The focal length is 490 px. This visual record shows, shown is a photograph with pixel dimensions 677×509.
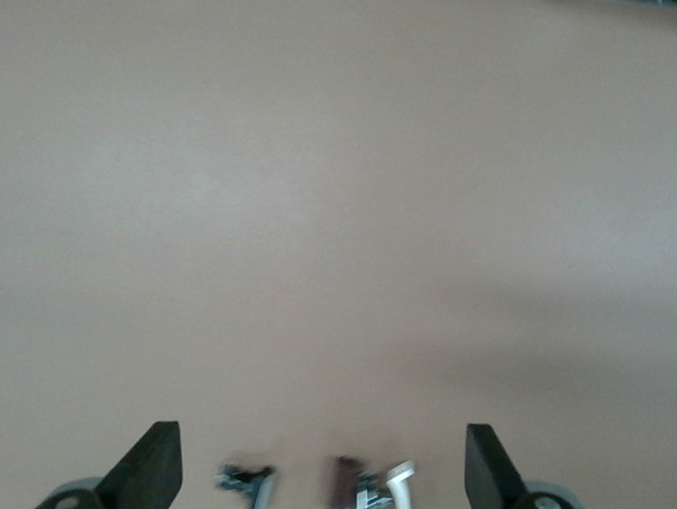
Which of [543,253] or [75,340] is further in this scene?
[75,340]

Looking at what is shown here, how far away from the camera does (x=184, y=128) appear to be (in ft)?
1.92

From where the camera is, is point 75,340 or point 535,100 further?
point 75,340

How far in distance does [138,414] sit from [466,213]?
473 mm

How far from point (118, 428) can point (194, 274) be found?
218 mm

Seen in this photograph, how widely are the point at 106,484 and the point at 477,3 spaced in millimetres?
603

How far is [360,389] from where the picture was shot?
0.58 meters

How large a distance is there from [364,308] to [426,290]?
0.08 meters

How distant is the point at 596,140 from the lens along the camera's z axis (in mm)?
557

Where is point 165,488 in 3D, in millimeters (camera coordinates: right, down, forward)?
(-50, 68, 139)

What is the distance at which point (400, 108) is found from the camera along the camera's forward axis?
0.57m

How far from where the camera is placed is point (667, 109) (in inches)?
21.70

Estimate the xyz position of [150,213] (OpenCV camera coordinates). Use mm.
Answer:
(-227, -49, 592)

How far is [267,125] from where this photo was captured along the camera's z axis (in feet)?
1.90

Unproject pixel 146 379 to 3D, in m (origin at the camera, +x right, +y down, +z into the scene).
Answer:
(-0.237, 0.155, 0.600)

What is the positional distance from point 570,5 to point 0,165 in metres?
0.70

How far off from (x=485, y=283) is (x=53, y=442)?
1.878ft

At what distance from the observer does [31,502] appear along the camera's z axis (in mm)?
613

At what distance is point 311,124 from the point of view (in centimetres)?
57.7

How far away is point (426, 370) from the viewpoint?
0.58 m
